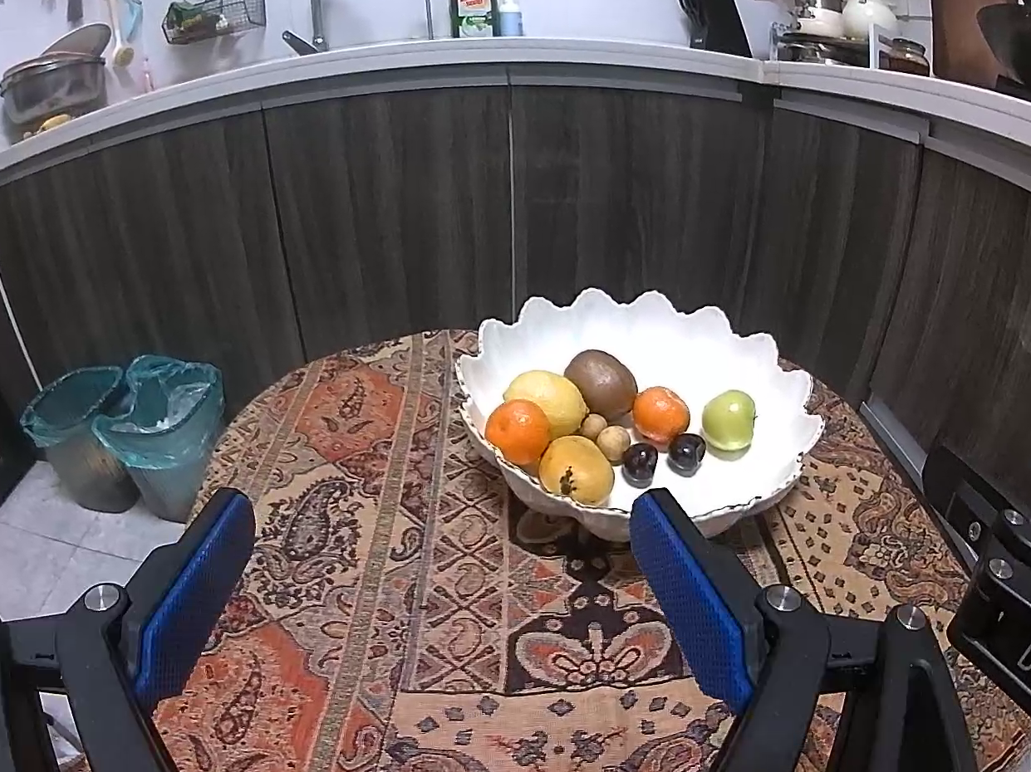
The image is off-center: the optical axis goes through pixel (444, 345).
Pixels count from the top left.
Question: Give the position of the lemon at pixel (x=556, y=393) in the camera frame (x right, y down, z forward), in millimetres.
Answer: (85, 30, 371)

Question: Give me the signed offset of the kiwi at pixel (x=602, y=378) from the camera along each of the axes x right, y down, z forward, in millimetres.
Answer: (127, 20, 389)

